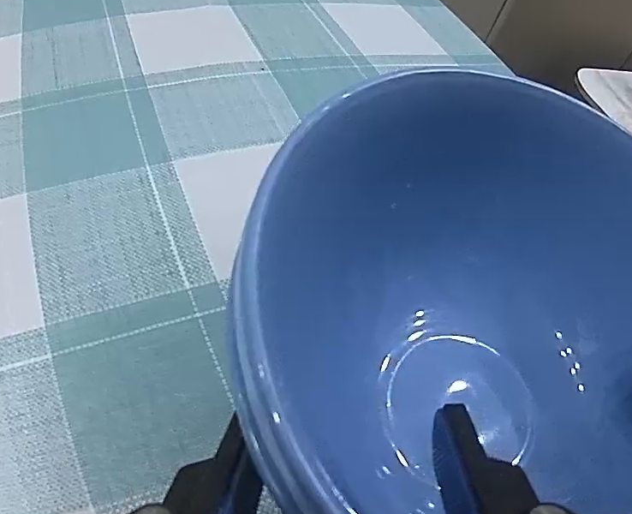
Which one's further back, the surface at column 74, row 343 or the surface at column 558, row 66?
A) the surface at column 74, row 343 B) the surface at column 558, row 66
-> B)
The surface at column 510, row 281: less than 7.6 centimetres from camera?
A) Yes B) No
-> B)
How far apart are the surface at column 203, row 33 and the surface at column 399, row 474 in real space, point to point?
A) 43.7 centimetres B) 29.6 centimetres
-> B)
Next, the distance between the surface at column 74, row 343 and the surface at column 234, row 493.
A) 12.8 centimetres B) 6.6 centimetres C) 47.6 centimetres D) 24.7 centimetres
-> A)
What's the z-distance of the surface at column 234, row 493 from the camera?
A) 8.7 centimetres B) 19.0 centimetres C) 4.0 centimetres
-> A)
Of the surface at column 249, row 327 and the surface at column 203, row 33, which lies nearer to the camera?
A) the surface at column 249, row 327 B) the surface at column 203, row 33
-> A)
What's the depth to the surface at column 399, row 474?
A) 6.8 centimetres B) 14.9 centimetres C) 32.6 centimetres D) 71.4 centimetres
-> B)
